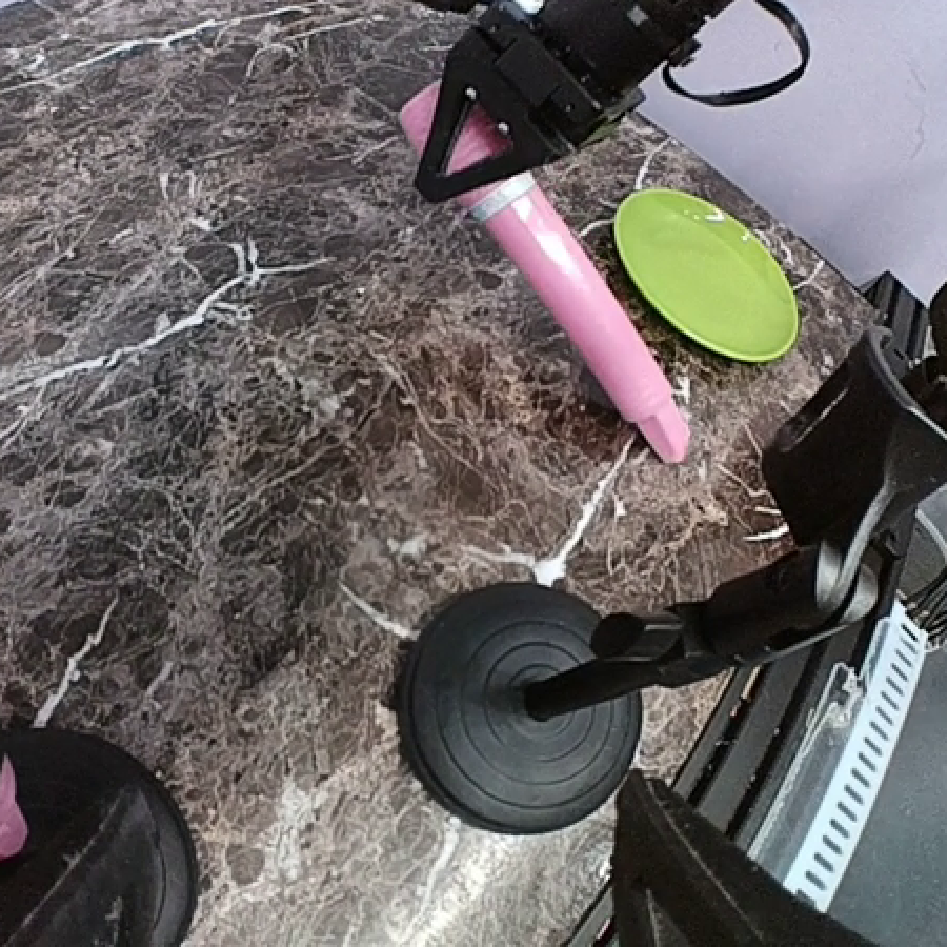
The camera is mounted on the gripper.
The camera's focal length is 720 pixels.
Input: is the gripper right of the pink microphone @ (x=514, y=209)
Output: no
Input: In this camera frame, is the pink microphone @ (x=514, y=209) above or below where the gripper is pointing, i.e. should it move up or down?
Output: up
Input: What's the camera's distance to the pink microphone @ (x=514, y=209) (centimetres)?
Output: 32.1 cm
